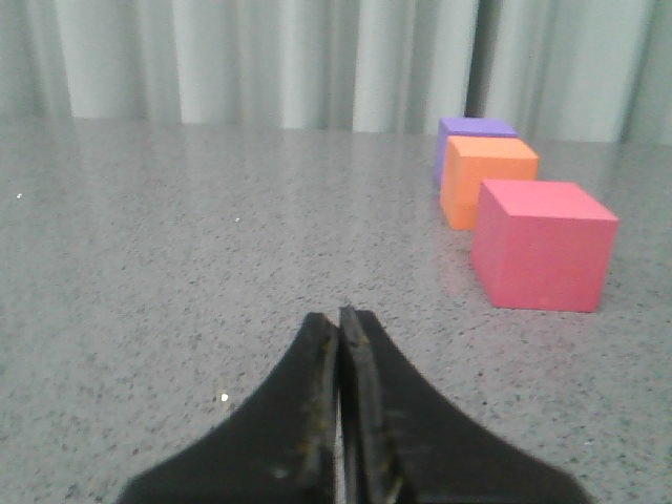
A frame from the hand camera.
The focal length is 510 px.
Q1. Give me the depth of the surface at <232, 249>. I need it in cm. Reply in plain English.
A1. 36.0 cm.

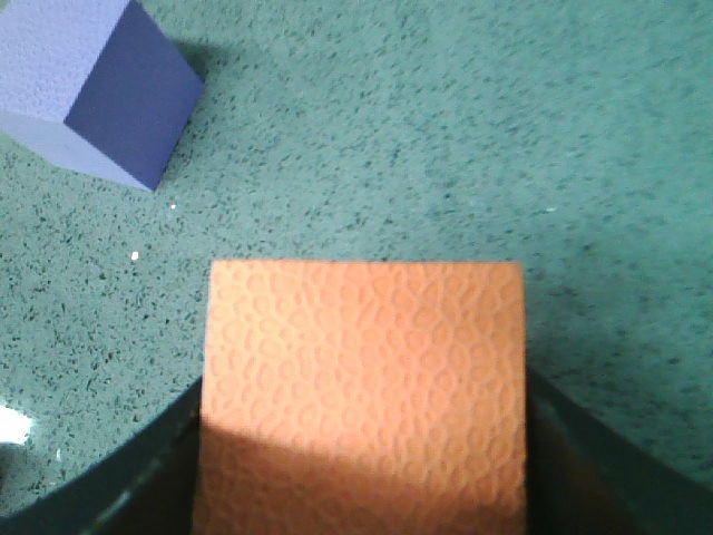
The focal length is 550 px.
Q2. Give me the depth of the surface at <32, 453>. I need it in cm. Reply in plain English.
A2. 22.1 cm.

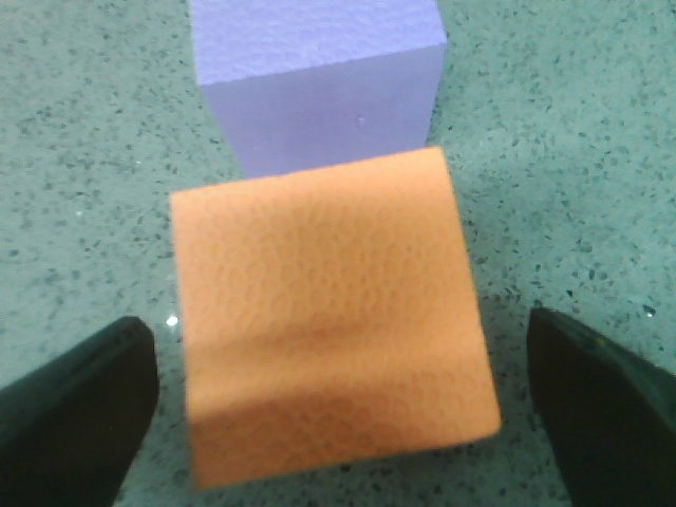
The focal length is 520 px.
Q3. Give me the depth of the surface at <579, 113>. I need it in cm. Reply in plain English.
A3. 18.1 cm.

